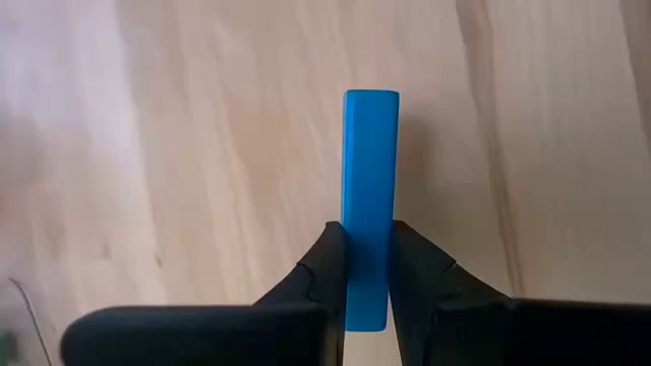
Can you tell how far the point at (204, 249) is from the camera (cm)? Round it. 19 cm
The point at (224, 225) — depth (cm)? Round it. 18 cm
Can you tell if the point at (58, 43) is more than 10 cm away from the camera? Yes
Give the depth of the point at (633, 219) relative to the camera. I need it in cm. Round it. 11 cm
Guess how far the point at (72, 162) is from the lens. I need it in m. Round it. 0.23 m
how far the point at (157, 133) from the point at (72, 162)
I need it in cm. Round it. 9 cm
